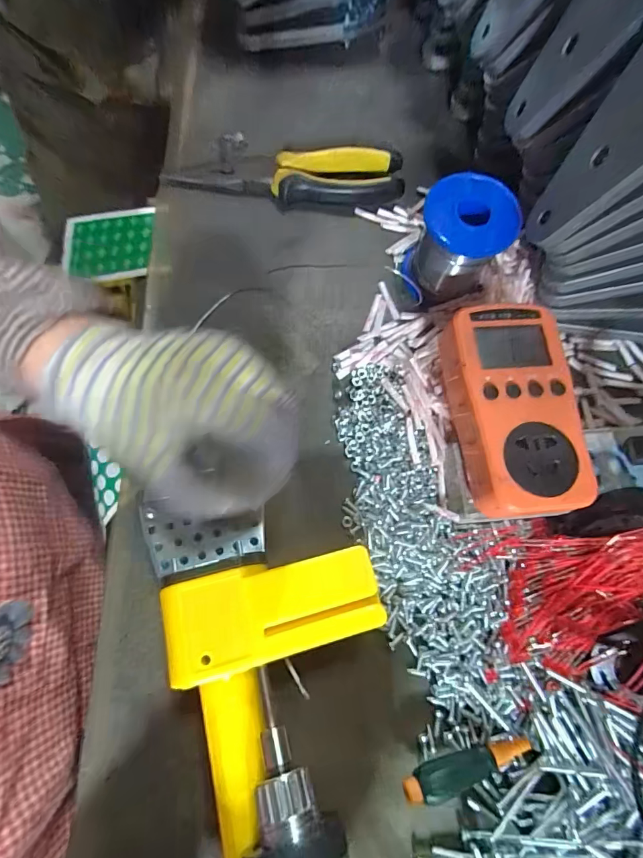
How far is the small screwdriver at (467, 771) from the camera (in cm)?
22.1
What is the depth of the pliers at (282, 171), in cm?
32.2
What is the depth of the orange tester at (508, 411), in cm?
23.2
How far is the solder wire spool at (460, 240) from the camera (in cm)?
28.3
